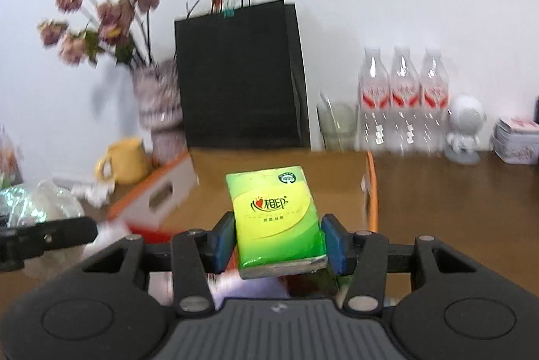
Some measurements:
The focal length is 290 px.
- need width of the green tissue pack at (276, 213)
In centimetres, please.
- Around 3.9 cm.
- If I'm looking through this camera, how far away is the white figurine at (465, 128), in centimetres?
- Around 49.4 cm.
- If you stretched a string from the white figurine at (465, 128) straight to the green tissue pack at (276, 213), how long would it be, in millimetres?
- Around 524 mm.
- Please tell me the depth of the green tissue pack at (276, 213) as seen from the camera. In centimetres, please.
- Around 13.5 cm.
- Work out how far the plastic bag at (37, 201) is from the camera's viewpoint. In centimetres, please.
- Around 13.6 cm.
